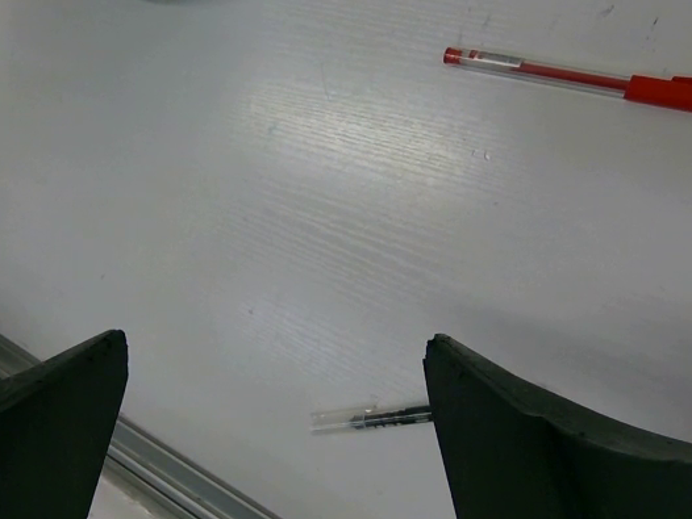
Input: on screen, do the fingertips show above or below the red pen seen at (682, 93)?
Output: In the photo, the fingertips are below the red pen seen at (682, 93).
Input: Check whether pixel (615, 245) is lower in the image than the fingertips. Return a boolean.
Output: False.
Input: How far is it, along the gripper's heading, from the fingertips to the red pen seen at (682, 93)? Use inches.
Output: That'd be 5 inches.
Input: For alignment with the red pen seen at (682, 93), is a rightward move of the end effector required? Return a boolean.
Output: true
